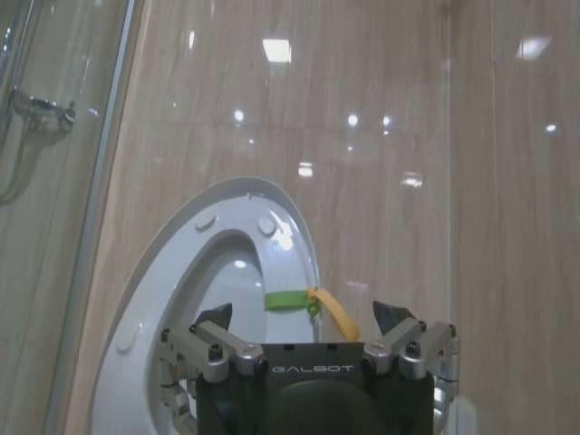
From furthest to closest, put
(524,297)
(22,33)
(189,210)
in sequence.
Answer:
1. (22,33)
2. (189,210)
3. (524,297)

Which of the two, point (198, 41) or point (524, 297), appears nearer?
point (524, 297)

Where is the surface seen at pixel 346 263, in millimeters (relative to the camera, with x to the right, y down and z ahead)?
(151, 79, 822)

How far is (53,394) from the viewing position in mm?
868

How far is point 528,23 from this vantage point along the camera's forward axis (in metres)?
0.489

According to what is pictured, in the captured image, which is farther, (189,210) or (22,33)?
(22,33)

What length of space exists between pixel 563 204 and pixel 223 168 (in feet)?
2.722

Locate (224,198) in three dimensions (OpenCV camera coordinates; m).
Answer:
(-0.139, -0.042, 0.603)

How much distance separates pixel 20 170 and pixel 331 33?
93.9 centimetres

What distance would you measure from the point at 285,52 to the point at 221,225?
24.95 inches

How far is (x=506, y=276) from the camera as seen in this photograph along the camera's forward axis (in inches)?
20.33

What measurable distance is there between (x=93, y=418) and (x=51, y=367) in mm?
565

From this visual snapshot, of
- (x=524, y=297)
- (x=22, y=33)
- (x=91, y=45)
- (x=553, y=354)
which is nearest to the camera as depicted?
(x=553, y=354)

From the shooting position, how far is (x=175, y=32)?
3.632 feet

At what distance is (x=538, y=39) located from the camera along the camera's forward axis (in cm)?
46.0

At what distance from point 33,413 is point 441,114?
136.4 centimetres

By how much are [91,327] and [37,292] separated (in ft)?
0.533

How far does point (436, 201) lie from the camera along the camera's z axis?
82.8 centimetres

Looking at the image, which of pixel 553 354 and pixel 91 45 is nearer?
pixel 553 354

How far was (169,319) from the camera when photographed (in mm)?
518

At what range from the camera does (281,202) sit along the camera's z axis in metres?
0.571

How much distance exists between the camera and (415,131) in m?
0.890

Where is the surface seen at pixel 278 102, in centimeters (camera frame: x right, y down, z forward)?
(-4.5, -30.3, 97.2)
